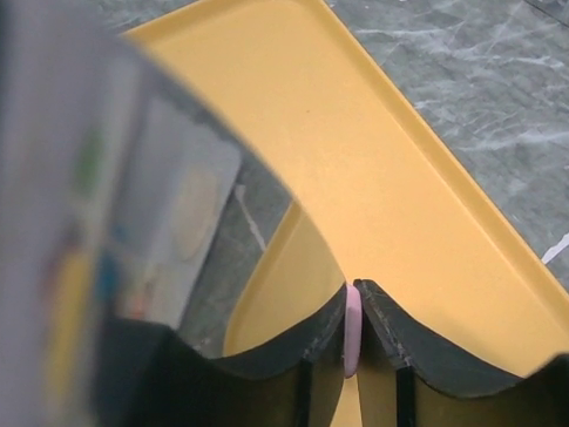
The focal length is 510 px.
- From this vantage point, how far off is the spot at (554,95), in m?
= 0.290
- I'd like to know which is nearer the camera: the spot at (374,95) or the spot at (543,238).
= spot at (543,238)
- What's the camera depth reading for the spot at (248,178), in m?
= 0.278
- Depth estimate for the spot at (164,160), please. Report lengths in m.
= 0.284
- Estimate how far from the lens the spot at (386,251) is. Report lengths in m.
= 0.251
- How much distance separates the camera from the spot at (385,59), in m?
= 0.308
